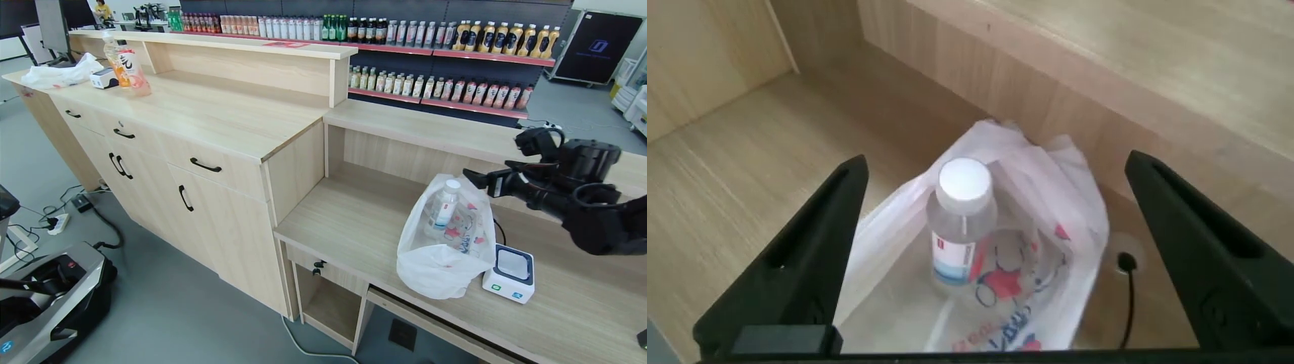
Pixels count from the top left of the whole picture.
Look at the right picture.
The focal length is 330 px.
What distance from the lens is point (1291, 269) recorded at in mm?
71

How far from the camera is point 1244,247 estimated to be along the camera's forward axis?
0.078m

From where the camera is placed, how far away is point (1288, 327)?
6.0cm

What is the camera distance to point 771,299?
0.067 m

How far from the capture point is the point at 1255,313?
2.61 inches
